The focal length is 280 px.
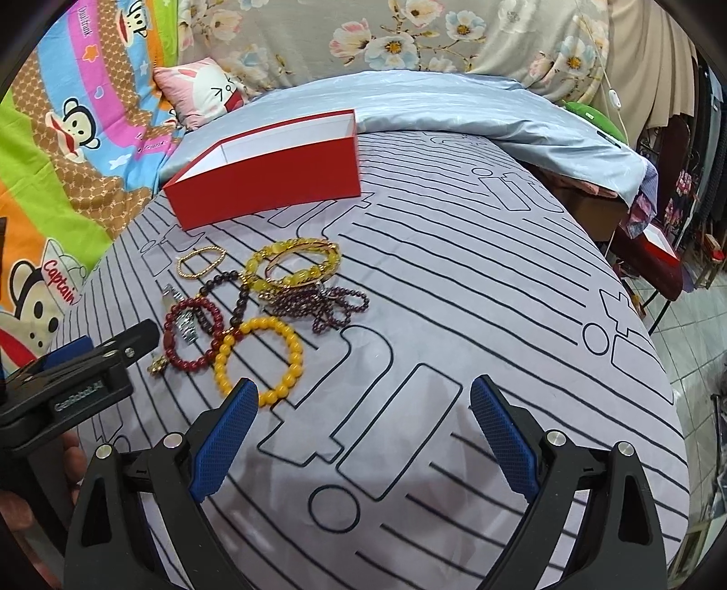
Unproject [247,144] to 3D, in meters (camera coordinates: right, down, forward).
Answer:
(-0.189, -0.260, 0.371)

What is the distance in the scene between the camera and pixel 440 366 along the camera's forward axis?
150 millimetres

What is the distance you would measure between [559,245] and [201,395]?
0.979ft

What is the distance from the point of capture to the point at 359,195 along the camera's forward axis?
278mm

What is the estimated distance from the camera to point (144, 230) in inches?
12.87

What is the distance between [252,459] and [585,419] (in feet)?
0.606

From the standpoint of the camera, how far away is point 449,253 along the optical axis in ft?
0.680

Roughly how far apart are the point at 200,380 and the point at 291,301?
0.273ft

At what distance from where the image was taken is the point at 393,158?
1.111ft

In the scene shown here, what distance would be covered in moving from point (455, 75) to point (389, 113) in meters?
0.814

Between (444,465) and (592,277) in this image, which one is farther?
(592,277)

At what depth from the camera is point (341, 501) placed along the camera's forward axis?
0.108 meters

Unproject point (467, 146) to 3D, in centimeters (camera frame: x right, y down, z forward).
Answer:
(15.6, -24.3, 36.2)

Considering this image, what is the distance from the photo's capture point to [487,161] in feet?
1.043

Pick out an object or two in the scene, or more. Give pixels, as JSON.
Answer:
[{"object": "yellow bead bracelet", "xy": [259, 359]}, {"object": "clear yellow bracelet", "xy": [296, 268]}]

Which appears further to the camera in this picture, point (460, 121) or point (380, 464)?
point (460, 121)

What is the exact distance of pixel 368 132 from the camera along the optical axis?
0.434 metres
